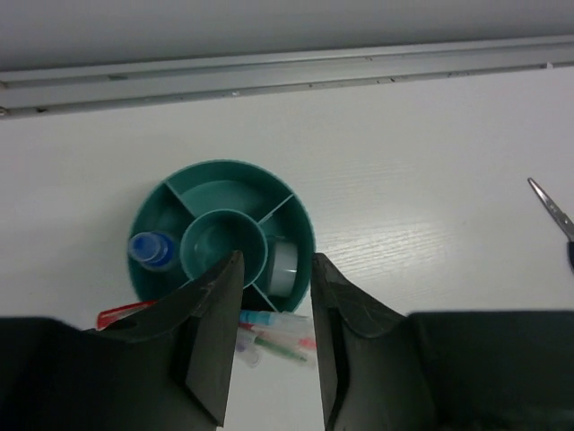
Q1. If you read the image row by row starting at the top edge, which of the round teal plastic organiser cup or the blue-capped glue bottle seen at [151, 250] comes up first?
A1. the round teal plastic organiser cup

Q2. From the camera's view, which side of the round teal plastic organiser cup, left or right, is nearer to the gripper?
A2. right

Q3. With columns numbered from the right edge, is the column shift that would bring the blue-capped glue bottle seen at [151, 250] to the centre positive or negative?
A3. negative

Q4. Would the blue-capped glue bottle seen at [151, 250] need a longer hook than the round teal plastic organiser cup to pull it in to the camera?
A4. no

Q5. To make the blue-capped glue bottle seen at [151, 250] as far from the camera as the round teal plastic organiser cup, which way would the blue-capped glue bottle seen at [151, 250] need to move, away from the camera or toward the camera?
A5. away from the camera

